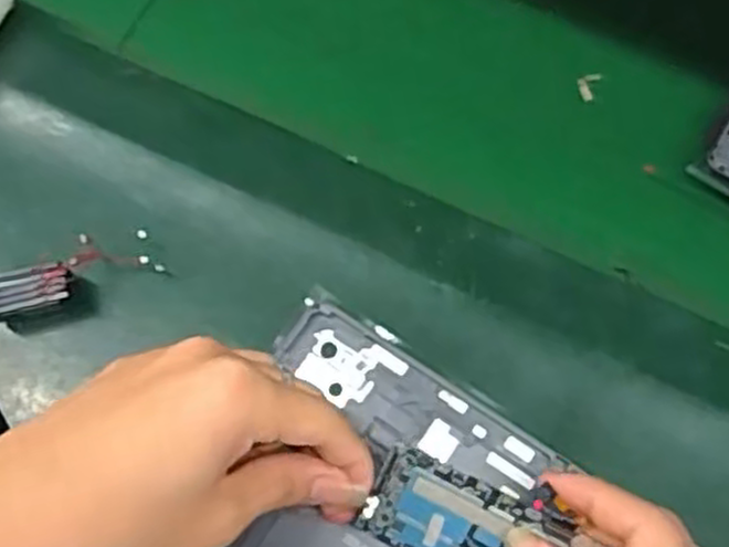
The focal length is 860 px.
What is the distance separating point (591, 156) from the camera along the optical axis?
425 millimetres

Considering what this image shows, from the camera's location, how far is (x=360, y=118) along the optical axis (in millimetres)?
420

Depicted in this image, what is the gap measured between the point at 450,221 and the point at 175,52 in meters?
0.159

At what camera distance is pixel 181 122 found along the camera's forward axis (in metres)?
0.421

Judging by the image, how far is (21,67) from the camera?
0.435m

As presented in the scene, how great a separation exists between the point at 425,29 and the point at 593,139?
0.329 ft

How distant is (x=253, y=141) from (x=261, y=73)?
0.036 metres

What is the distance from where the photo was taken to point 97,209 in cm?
40.9

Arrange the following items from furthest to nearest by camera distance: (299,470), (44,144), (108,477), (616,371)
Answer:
(44,144), (616,371), (299,470), (108,477)

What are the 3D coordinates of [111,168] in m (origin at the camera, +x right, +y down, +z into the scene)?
(-0.116, -0.047, 0.414)

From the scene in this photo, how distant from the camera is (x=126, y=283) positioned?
398mm

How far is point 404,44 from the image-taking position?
43.4cm

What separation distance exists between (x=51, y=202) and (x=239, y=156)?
8.9cm

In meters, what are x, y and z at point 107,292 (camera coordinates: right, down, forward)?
(-0.115, 0.010, 0.399)

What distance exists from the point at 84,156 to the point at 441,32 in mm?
182

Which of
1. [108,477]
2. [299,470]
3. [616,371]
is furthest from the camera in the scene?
[616,371]

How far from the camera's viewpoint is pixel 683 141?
0.422 metres

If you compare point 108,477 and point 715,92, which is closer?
point 108,477

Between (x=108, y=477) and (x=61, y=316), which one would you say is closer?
(x=108, y=477)

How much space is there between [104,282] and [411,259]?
0.457ft

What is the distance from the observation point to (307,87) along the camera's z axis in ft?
1.391

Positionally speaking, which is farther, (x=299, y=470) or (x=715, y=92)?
(x=715, y=92)

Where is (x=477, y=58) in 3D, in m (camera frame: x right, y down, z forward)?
(0.058, -0.107, 0.436)
